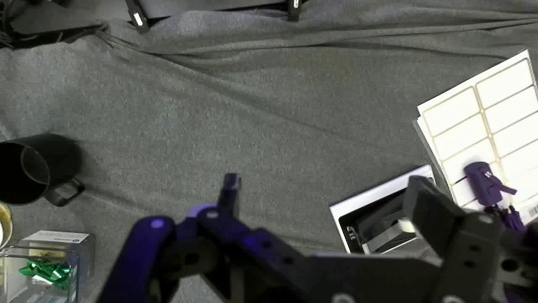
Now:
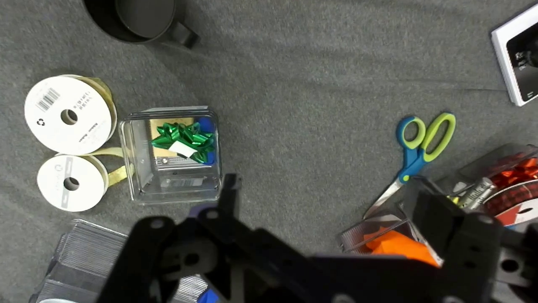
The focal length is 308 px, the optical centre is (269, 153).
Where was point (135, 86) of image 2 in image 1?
[33, 210]
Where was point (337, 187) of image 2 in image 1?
out of view
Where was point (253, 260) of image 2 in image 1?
on the gripper
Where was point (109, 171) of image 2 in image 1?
out of view
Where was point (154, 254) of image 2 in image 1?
on the gripper
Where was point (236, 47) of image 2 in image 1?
[121, 192]
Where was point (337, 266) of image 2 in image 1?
on the gripper
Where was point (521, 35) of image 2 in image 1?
[351, 213]
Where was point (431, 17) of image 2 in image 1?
[282, 190]
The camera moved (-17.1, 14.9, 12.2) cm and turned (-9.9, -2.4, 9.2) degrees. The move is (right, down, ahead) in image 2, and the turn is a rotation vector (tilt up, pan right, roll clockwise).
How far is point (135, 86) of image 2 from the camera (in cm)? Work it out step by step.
Match in image 1: (33, 210)
Lens distortion: small
Without the rotation = (33, 210) rotated by (9.9, 2.4, -9.2) degrees = (66, 189)
Shift in y = 189 - 86 = 103 px
Pixels from centre = 189 - 153 = 36 px
Depth = (focal length · move down - pixels from centre · move ahead) / shift = (308 · 14.9 - 36 · 12.2) / 103 = (4589.2 - 439.2) / 103 = 4150 / 103 = 40.3 cm
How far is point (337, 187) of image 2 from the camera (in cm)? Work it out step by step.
Match in image 1: out of view, so can't triangulate
Estimated depth ≈ 48.9 cm
